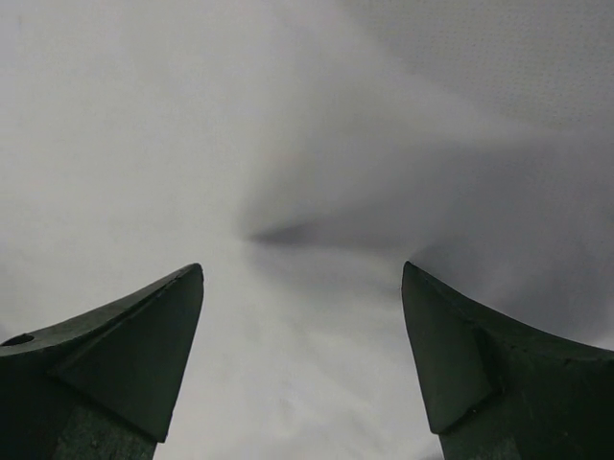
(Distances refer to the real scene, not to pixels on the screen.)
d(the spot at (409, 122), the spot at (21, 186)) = 8.0 in
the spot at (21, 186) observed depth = 7.8 in
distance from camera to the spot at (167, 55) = 5.5 in
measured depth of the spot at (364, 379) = 7.2 in
